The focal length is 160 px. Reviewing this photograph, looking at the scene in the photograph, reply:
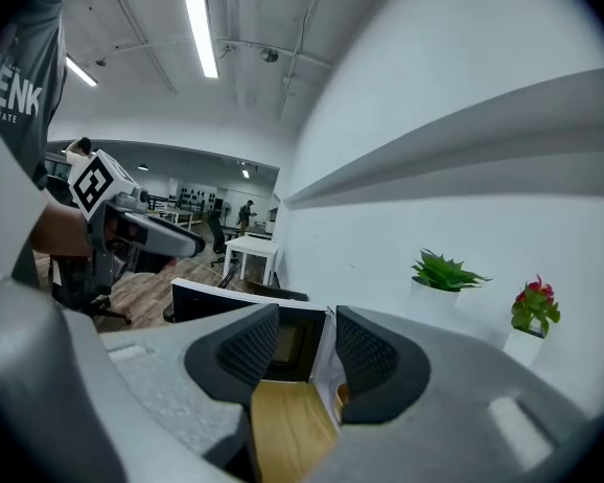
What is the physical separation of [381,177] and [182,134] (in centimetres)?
350.0

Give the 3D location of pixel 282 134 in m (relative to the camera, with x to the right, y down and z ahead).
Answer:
(-0.391, -2.072, 2.683)

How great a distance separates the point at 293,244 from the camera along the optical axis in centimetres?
216.2

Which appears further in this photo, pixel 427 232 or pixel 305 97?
pixel 305 97

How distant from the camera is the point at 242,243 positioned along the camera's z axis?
78.88 inches

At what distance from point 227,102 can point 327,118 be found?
2664 mm

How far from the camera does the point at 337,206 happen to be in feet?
3.603

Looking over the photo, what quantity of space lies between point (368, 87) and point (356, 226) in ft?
2.454

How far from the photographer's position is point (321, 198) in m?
1.424

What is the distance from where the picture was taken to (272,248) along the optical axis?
6.928ft

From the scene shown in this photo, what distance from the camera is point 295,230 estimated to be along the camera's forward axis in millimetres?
2188

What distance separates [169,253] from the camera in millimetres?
163

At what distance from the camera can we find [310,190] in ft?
4.843

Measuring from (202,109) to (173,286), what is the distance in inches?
144.19

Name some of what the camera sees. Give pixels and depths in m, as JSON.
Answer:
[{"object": "open door", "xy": [306, 343], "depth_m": 0.348}]

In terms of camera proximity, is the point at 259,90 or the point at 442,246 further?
the point at 259,90

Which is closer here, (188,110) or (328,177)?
(328,177)

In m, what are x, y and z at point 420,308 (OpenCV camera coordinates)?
(0.238, 0.141, 0.264)
